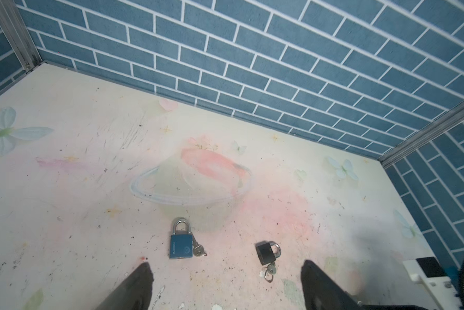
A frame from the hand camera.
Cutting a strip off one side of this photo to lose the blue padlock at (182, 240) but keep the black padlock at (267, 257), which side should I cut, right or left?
Left
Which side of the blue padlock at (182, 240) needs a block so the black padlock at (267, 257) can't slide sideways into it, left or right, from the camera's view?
Right
